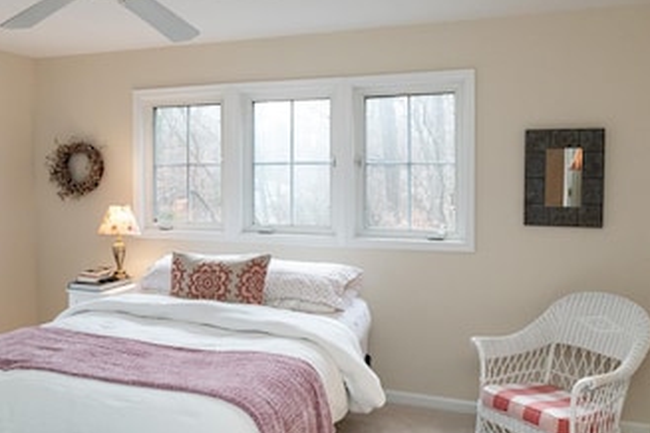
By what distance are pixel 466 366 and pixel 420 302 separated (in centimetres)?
47

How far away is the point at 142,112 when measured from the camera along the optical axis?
4.31 metres

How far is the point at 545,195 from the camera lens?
353 centimetres

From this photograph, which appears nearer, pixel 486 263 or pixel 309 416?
pixel 309 416

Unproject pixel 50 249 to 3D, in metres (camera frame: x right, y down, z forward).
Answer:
(-2.26, 0.26, 4.60)

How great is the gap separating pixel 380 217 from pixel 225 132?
1.26 metres

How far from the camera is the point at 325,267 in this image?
360 cm

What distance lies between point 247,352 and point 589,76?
251 centimetres

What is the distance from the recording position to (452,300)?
12.3 ft

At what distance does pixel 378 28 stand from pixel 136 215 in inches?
88.7

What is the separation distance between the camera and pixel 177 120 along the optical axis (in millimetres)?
4320

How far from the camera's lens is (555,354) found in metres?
3.52

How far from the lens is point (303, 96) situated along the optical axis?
3990 mm

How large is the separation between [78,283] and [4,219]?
3.11 feet

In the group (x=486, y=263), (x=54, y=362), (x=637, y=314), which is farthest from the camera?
(x=486, y=263)

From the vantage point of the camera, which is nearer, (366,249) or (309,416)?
(309,416)

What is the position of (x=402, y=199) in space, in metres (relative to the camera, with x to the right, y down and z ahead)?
(0.50, -0.12, 3.90)

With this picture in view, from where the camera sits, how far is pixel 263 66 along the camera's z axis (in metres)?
4.02

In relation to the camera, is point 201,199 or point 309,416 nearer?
point 309,416

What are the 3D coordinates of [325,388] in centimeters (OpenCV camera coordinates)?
(-1, 74, 256)

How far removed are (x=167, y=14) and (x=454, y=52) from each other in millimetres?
1996

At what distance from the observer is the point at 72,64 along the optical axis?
4.45m

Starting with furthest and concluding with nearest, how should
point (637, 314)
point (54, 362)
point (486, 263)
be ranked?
point (486, 263)
point (637, 314)
point (54, 362)
